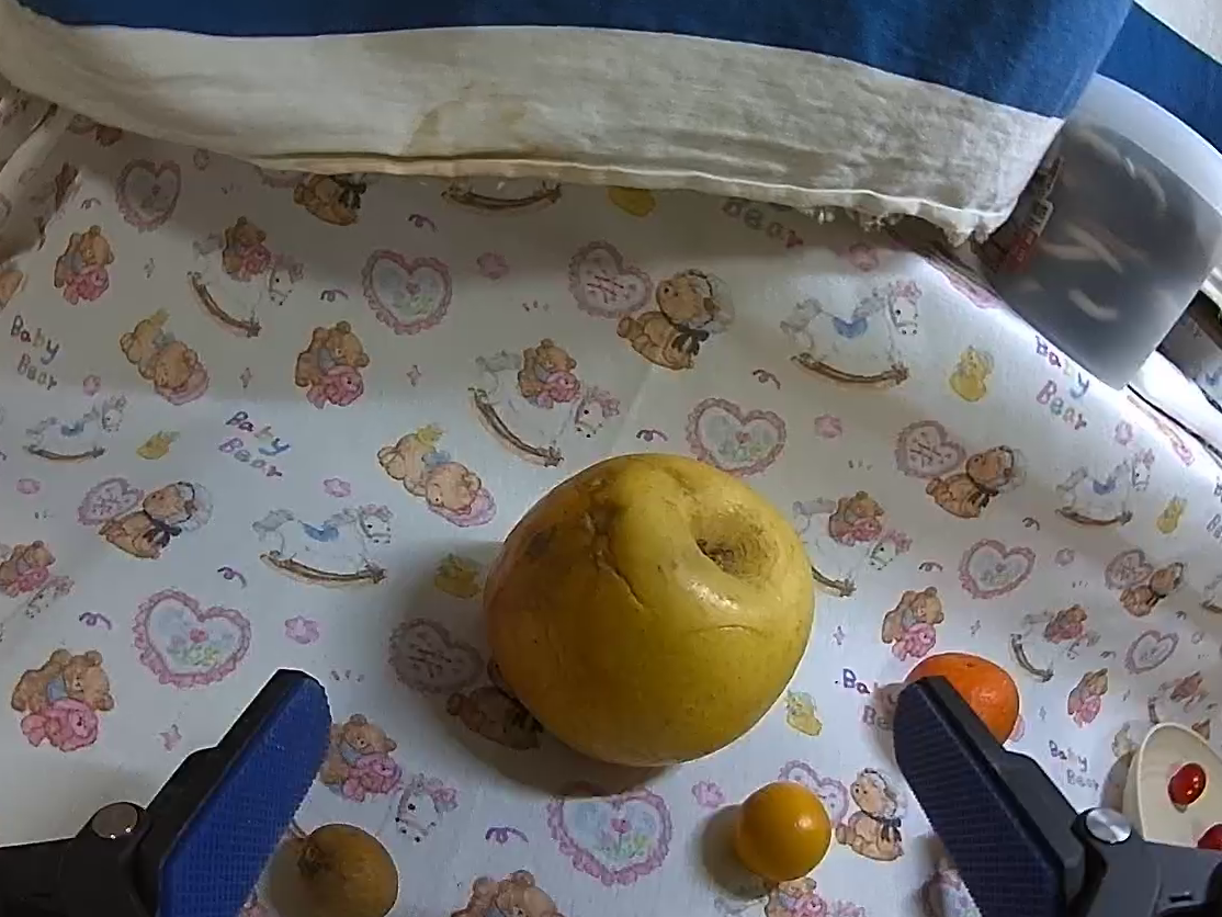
**Would a hand coming straight in from the right edge of the frame pass the apple's horizontal position before reaching the brown fruit located at (337, 881)'s? Format: JSON**
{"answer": "yes"}

**If this photo were rotated 90 degrees clockwise, would the brown fruit located at (337, 881) be below or above the apple? Format: JSON**
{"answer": "above"}

